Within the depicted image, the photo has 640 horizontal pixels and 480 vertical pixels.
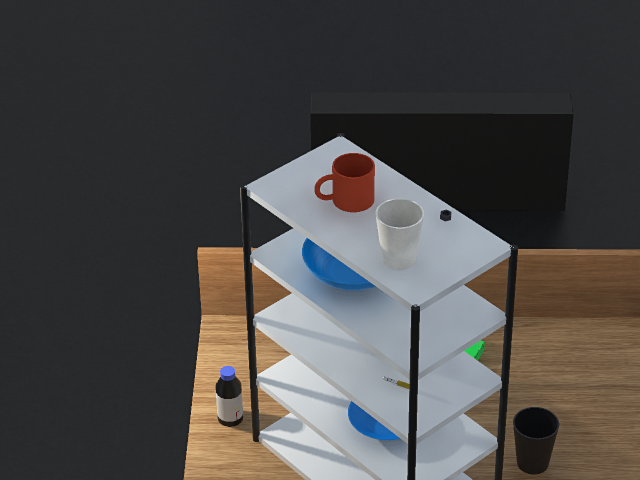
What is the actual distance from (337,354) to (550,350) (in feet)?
2.205

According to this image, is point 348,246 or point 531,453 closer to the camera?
point 348,246

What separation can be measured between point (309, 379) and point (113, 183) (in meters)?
2.289

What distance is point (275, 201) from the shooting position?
130.64 inches

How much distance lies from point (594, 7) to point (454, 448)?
3383 millimetres

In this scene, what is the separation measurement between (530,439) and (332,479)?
39.8 cm

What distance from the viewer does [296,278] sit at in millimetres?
3396

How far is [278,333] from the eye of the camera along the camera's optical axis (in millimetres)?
3515

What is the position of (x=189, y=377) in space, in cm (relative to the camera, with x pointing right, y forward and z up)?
(-36.0, 510.6, -38.0)

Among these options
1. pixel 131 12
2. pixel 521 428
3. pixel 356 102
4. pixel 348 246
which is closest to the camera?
pixel 348 246

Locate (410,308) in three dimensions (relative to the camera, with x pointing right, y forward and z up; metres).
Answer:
(0.152, 3.103, -0.115)

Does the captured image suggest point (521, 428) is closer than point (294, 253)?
No

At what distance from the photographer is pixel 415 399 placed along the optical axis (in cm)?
321.4

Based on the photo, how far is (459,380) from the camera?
11.181ft

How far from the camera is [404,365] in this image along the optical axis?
321.0cm

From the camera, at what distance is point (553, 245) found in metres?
5.532

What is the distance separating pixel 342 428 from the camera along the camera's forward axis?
3.538m

